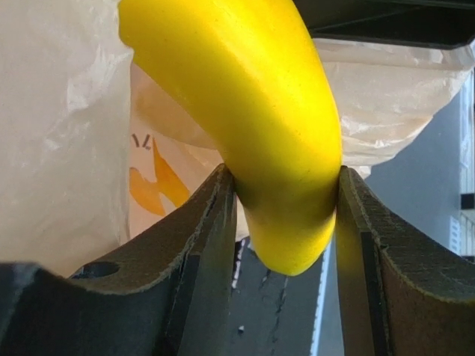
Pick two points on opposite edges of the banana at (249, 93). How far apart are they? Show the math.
Real size ~ 3.2 cm
Edges: (200, 125), (316, 51)
Size in the image = sqrt((316 - 200)**2 + (125 - 51)**2) = 138 px
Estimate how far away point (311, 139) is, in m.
0.117
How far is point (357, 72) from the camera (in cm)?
17.8
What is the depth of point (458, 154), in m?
0.890
